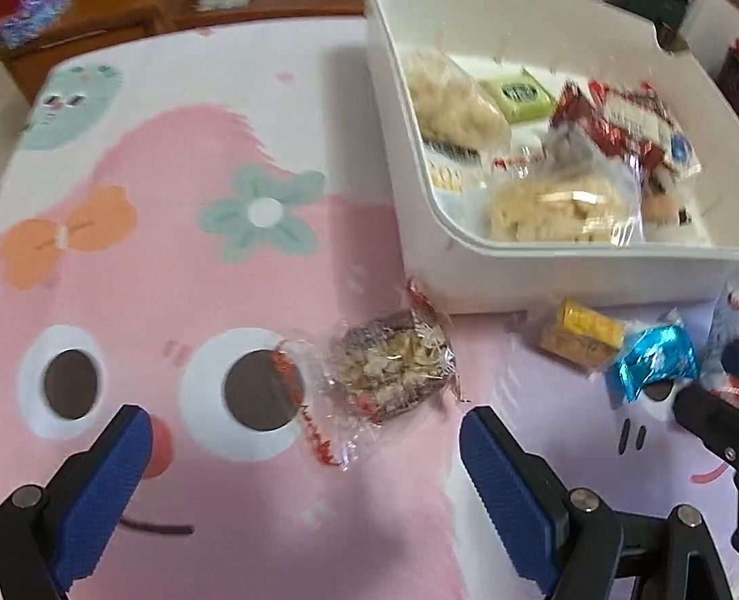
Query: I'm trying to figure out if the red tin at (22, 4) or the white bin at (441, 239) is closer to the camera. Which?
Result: Closer: the white bin
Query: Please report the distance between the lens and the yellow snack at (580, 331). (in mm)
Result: 195 millimetres or so.
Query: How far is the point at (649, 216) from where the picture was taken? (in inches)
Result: I'd say 8.6 inches.
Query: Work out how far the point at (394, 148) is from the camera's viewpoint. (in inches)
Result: Looks like 8.5 inches.
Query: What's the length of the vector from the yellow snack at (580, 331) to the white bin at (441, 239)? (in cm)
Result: I'd say 10.1 centimetres.
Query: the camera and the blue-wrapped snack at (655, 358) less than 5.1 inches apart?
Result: No
